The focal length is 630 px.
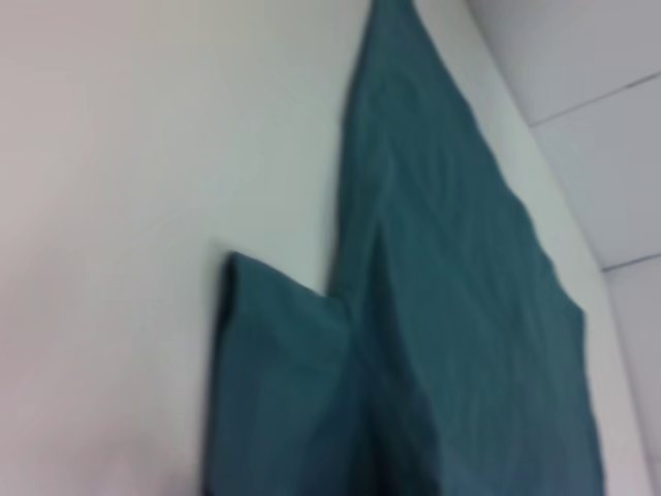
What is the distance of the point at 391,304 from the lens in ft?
1.08

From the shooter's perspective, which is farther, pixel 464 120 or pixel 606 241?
pixel 606 241

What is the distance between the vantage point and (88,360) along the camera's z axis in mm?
184

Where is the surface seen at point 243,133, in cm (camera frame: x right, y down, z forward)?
(-3.7, -5.5, 29.3)

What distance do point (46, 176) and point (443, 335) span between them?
29.5 cm

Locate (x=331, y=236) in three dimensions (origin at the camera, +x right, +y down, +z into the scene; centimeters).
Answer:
(0.4, -0.9, 33.7)

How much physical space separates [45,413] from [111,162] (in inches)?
3.43

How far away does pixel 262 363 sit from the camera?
24.7 cm

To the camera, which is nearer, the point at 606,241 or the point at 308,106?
the point at 308,106

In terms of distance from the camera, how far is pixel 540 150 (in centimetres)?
104.9

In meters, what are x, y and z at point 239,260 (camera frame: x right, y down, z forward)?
(-0.033, 0.003, 0.246)

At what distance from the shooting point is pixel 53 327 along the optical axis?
0.581 ft

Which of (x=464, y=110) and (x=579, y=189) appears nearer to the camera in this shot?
(x=464, y=110)

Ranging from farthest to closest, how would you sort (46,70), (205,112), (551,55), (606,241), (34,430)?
(606,241) → (551,55) → (205,112) → (46,70) → (34,430)

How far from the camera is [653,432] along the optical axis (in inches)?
39.48

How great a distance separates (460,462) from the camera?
1.213 feet

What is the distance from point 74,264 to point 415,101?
15.76 inches

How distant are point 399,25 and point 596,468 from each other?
487 millimetres

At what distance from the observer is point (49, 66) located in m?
0.20

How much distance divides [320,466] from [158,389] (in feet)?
0.29

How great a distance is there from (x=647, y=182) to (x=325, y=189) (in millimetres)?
909

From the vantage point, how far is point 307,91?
367 mm

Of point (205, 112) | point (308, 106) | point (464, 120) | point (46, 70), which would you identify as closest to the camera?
point (46, 70)
